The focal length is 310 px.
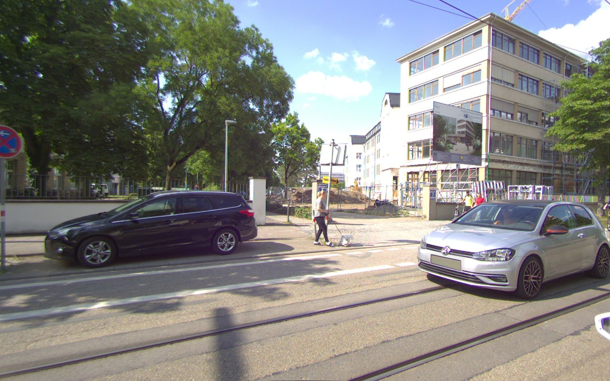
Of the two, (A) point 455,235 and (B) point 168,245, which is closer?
(A) point 455,235

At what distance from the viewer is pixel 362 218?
16.7 meters

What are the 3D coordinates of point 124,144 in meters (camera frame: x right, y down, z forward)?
(-9.54, -2.42, 16.32)

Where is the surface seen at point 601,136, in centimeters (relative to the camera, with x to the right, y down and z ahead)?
(1723, -318, 1830)

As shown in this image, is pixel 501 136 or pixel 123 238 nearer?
pixel 123 238

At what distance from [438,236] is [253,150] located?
47.4ft

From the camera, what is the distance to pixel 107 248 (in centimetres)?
636

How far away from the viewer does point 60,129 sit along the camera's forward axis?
725 inches

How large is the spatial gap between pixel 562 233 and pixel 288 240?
6520 millimetres

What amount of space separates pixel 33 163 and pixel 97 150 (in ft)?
15.8

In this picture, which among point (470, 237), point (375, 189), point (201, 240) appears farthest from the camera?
point (375, 189)

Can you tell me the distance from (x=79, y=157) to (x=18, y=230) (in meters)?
8.09

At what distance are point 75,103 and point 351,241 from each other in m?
14.7

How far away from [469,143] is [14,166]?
3455 cm

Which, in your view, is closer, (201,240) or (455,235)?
(455,235)

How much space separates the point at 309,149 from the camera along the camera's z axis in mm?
40842

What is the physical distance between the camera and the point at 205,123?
17.6m

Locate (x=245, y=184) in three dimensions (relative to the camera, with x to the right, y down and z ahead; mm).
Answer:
(-2536, -328, 12786)

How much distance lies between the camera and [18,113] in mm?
14784

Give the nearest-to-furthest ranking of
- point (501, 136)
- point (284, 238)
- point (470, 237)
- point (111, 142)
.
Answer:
point (470, 237) < point (284, 238) < point (111, 142) < point (501, 136)

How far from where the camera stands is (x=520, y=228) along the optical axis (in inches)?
200

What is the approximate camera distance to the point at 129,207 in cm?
673

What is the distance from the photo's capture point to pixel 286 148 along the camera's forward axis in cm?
4320
